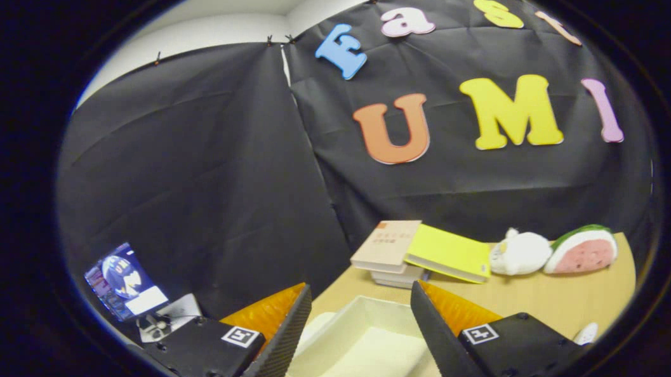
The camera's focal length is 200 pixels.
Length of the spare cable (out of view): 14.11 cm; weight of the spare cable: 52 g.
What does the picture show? A gripper with two jaws reaches toward a table holding a white tray, some books and soft toys, in front of black cloth with colourful letters on it.
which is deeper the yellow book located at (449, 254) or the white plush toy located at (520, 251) yellow book
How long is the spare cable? The spare cable is 14.11 cm long.
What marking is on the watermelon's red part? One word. Seeds
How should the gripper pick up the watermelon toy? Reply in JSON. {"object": "watermelon toy", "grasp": "close the jaws around its sides", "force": "gentle", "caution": "avoid knocking the white toy beside it"}
